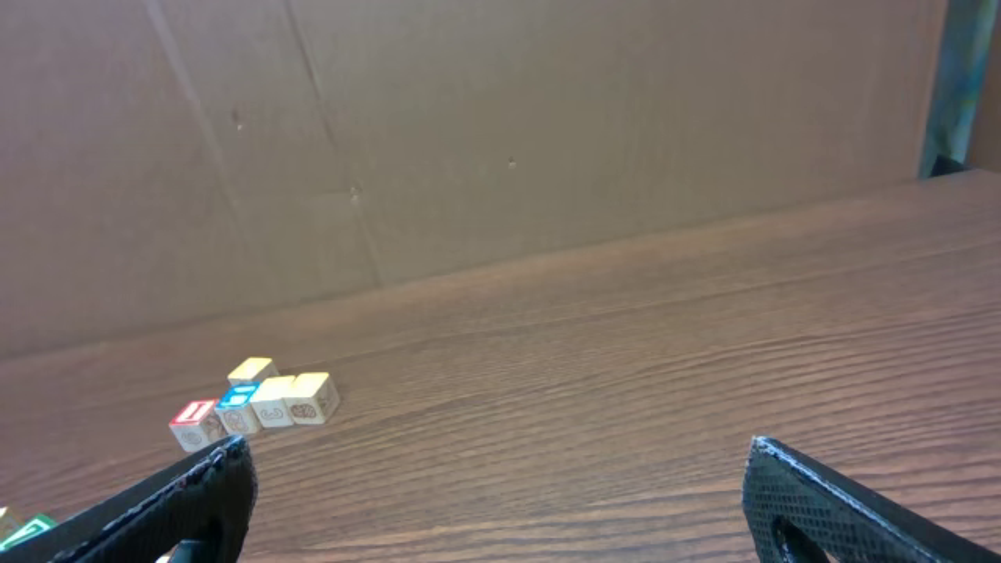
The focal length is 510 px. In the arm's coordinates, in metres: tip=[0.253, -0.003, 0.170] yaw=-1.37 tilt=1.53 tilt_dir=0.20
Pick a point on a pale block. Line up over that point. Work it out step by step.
Pale block: at (310, 398)
Where the gripper would land: below the picture
Offset right in the picture: about -0.187 m
Offset up in the picture: about 0.252 m
Picture right, in the arm's axes = (cos(yaw), sin(yaw)) = (cos(-1.37), sin(-1.37)) = (0.199, -0.980)
Picture up, in the arm's axes = (-sin(yaw), cos(yaw)) = (0.980, 0.199)
Move = offset right * picture right + offset up * picture up = -0.187 * (0.199, -0.980) + 0.252 * (0.980, 0.199) = (0.210, 0.233) m
Target = tip + move = (0.253, -0.003) + (0.210, 0.233) = (0.463, 0.230) m
Distance to move = sqrt(0.210^2 + 0.233^2) = 0.314 m
Already lined up (within 0.02 m)? 0.314 >= 0.02, so no
